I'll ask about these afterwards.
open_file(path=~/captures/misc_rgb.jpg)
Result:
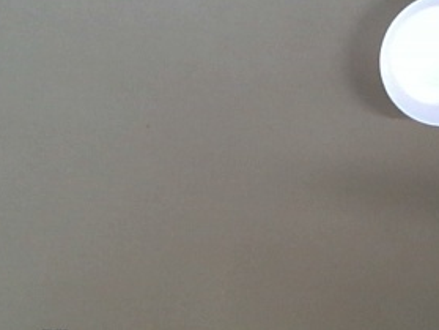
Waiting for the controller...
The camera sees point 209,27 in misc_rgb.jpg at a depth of 59.9cm.
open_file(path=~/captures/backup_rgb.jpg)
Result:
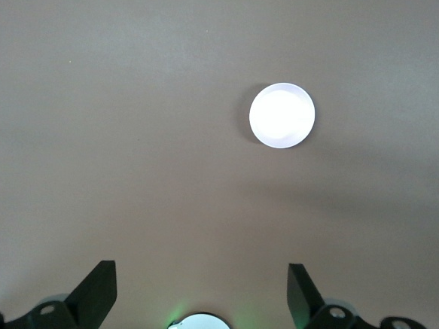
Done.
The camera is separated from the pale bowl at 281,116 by 58.2cm.
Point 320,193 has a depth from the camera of 61.5cm.
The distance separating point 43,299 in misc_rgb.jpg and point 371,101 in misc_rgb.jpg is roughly 42.6cm.
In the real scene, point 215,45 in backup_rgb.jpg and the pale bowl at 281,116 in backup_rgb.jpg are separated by 18.8cm, point to point.
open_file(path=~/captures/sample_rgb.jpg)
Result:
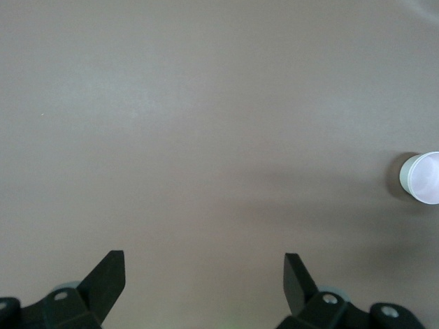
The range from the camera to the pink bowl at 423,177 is 62.8cm.
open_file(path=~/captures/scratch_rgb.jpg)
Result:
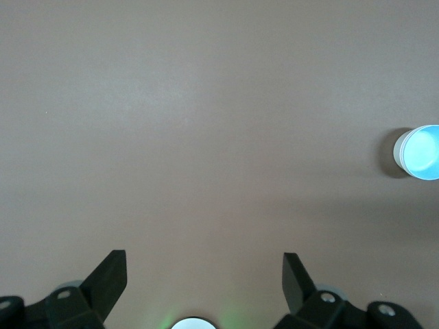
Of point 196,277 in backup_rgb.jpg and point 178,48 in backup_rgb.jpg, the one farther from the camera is point 196,277 in backup_rgb.jpg.
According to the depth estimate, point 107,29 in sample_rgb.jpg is 59.4cm from the camera.
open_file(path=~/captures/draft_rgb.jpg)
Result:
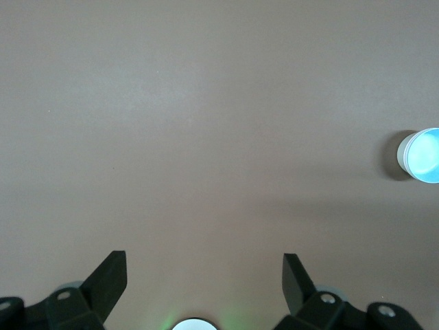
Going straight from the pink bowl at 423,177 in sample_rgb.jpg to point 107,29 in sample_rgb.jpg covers 79.8cm.
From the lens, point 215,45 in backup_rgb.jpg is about 56.5cm away.
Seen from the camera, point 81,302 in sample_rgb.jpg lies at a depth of 11.0cm.
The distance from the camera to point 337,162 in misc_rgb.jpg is 61.1cm.
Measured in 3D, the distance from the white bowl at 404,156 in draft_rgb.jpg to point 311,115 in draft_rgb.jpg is 22.3cm.
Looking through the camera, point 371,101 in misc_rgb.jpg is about 58.9cm away.
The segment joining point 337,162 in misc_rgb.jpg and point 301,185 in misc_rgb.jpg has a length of 4.5cm.
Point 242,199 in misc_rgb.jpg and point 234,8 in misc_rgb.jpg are 19.4cm apart.
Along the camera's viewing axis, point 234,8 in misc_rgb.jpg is 58.9cm out.
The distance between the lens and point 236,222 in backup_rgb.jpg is 65.0cm.
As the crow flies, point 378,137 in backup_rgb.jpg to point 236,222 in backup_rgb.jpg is 34.2cm.
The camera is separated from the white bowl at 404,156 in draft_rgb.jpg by 58.9cm.
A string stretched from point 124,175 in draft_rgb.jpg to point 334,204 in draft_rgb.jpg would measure 52.6cm.
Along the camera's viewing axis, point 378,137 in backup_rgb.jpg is 57.6cm out.
